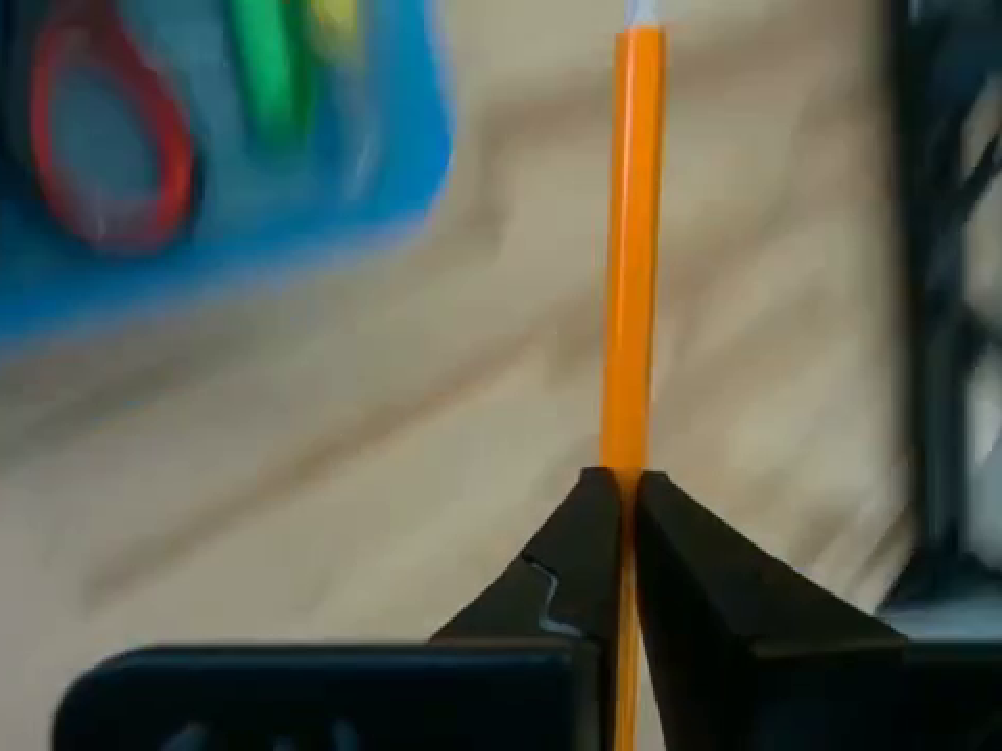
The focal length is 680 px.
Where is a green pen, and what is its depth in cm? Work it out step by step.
Location: (276, 63)
Edge pixels: (243, 77), (315, 63)
Size in the image = √((315 − 243)² + (77 − 63)²) = 73 px
Real size ≈ 1.9 cm
Distance = focal length × real size ÷ size in the image = 680 × 1.9 ÷ 73 = 17.7 cm
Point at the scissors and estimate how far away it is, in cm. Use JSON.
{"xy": [67, 32], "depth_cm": 14.3}
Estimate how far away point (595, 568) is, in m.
0.071
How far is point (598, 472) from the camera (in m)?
0.103
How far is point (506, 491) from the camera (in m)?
0.260
